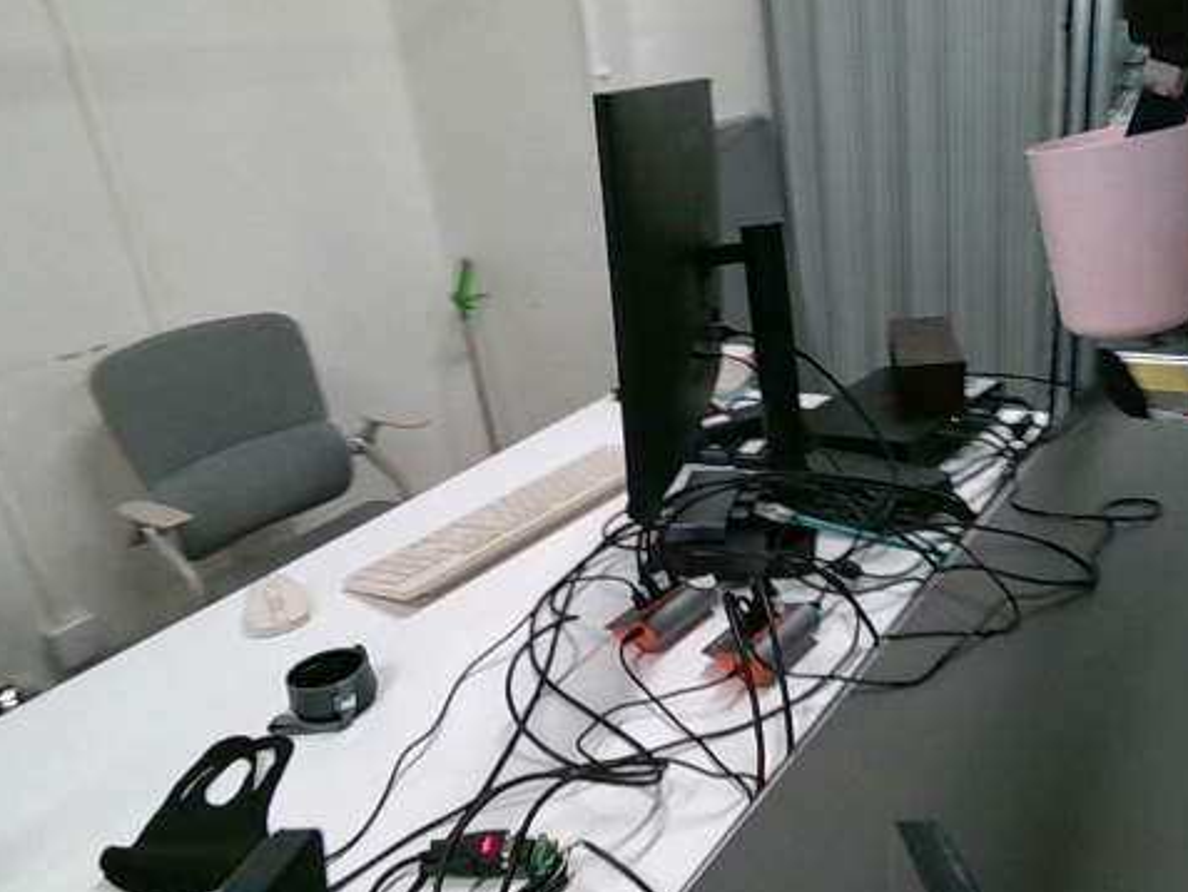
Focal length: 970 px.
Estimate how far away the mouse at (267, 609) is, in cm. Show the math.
True span ≈ 7.0 cm
Opposite edges: (243, 622), (305, 590)
Span in the image = √((305 - 243)² + (622 - 590)²) = 70 px
Distance = focal length × true span / span in the image = 970 × 7.0 / 70 = 97.0 cm
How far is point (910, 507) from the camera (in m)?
0.991
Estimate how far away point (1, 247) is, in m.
1.774
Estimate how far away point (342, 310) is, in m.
2.390
